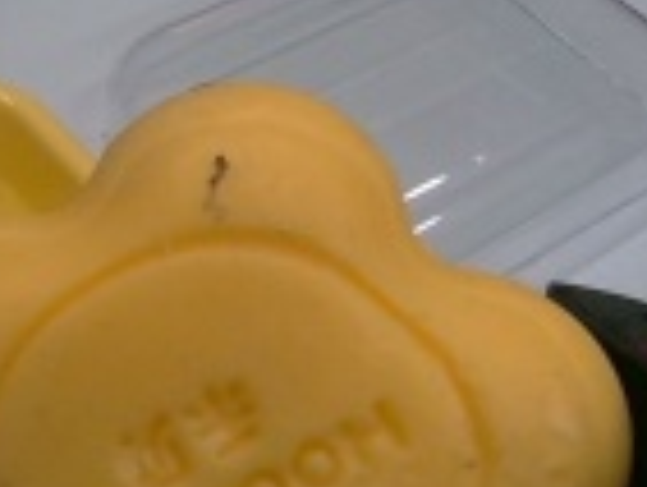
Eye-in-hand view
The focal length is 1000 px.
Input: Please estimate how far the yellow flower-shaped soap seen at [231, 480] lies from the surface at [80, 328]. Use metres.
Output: 0.015
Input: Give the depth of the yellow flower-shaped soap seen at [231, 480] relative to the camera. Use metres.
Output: 0.067
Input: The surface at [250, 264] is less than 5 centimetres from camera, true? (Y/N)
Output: N
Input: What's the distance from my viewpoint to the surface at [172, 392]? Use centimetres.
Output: 6.7
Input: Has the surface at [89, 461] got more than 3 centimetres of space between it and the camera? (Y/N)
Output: Y
